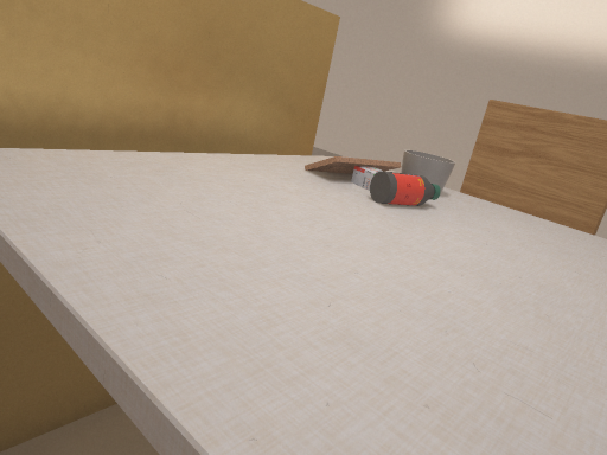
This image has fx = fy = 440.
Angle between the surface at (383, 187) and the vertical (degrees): 0 deg
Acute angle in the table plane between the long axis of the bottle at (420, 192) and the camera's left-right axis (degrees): 27 deg
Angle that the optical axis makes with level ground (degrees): 18 deg
